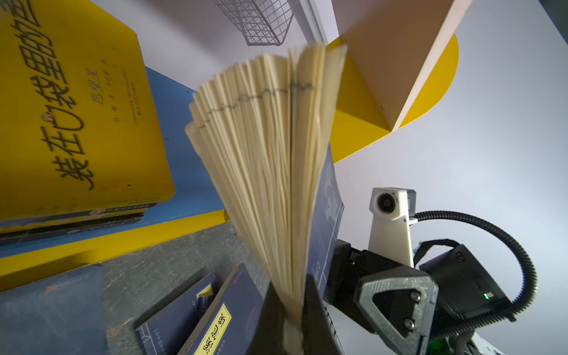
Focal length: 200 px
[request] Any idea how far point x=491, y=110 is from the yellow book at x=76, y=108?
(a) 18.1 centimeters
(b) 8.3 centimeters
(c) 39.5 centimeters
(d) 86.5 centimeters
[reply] d
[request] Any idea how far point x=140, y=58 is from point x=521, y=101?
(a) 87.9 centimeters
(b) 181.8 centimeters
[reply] a
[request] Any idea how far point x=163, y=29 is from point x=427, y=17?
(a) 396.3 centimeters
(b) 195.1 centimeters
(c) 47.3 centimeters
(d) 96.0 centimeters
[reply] c
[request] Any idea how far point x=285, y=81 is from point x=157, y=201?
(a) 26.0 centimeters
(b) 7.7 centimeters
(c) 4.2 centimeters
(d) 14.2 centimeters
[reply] d
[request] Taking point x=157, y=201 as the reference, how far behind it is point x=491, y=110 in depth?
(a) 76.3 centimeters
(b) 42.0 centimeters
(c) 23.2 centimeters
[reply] b
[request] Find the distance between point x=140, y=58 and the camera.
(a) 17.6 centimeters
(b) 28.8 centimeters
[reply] a
